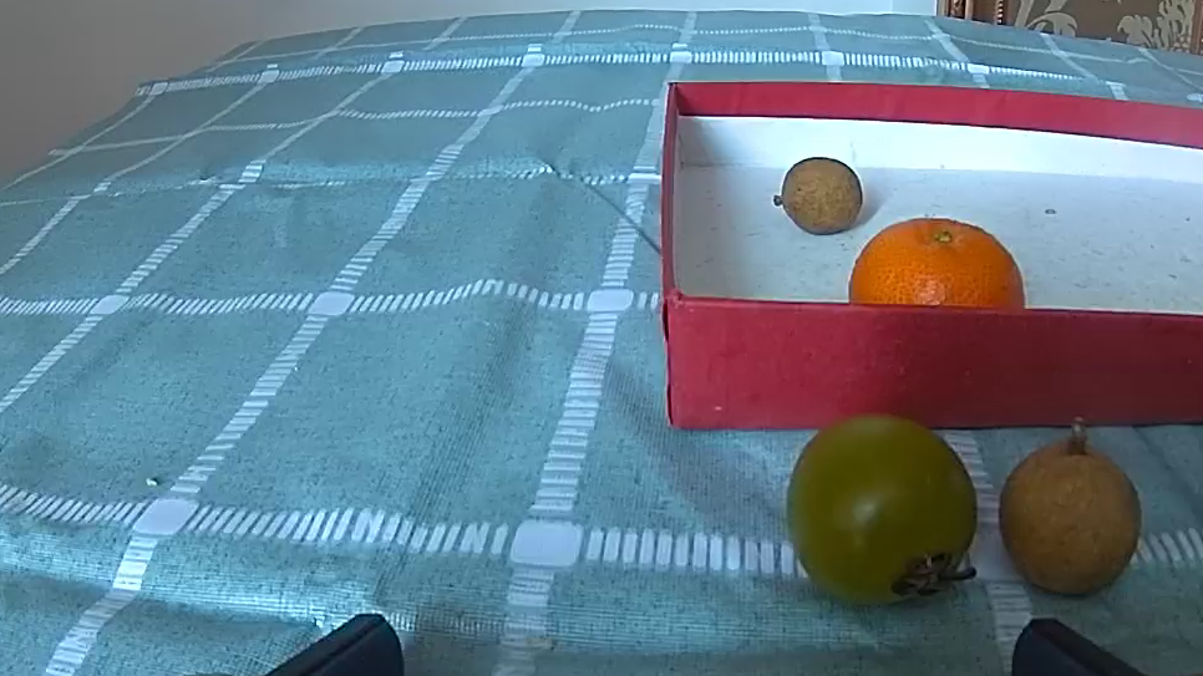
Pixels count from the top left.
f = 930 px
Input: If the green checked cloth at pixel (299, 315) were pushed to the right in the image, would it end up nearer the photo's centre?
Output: Yes
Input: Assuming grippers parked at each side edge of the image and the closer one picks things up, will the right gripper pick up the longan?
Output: Yes
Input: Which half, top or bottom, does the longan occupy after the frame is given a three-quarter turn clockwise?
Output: Top
